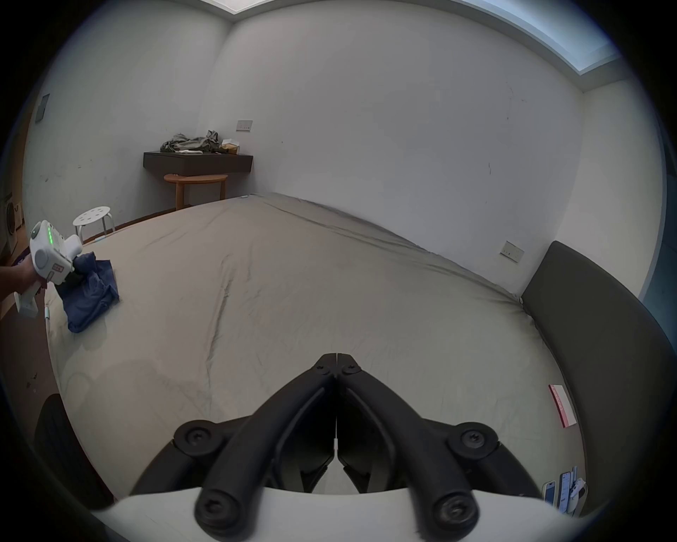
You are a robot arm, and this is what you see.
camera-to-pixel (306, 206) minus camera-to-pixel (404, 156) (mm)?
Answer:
210 mm
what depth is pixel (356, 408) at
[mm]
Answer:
68 mm
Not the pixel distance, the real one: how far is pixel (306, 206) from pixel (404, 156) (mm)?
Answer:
694 mm
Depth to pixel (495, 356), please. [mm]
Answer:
489 mm
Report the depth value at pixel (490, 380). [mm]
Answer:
400 mm
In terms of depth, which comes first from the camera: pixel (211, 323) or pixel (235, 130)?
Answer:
pixel (211, 323)
